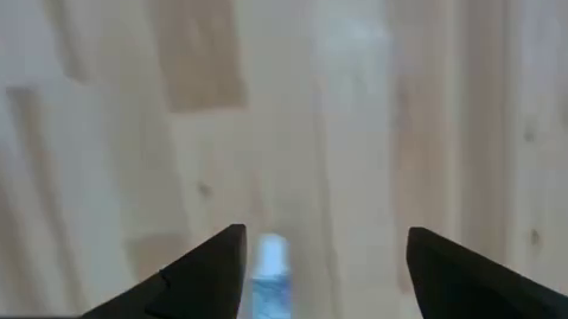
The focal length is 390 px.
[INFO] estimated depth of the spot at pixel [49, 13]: 21.8 cm
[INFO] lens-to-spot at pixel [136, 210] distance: 24.2 cm
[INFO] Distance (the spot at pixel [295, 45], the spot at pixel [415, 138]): 9.5 cm
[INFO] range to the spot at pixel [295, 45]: 23.1 cm
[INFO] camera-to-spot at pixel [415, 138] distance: 24.6 cm
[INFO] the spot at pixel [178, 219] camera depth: 24.5 cm
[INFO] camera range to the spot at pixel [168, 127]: 23.4 cm
